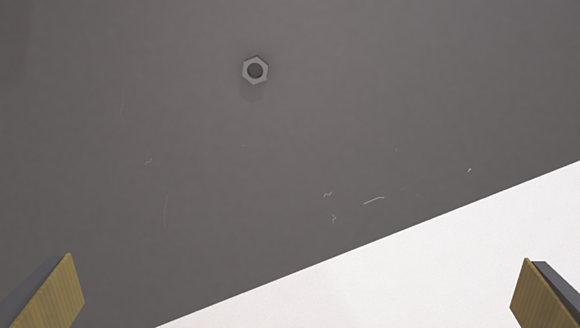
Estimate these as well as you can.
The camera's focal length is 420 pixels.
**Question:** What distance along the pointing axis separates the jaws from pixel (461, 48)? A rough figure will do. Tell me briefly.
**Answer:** Close to 0.21 m.

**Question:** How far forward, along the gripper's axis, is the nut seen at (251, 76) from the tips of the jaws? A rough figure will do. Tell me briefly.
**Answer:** Roughly 0.21 m.

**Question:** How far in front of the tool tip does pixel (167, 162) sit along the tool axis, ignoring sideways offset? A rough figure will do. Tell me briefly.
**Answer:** Something like 0.21 m.

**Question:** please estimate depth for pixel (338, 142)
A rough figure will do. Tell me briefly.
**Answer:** I'd estimate 0.31 m.

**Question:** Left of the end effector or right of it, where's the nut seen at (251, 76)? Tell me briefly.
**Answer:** left

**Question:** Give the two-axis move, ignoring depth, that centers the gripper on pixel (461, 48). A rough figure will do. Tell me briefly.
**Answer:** About 0.11 m right and 0.01 m up.

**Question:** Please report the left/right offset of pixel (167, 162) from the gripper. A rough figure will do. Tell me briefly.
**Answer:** It's 0.10 m left.

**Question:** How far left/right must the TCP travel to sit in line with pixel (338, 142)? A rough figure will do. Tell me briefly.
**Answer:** Roughly 0.03 m right for pixel (338, 142).

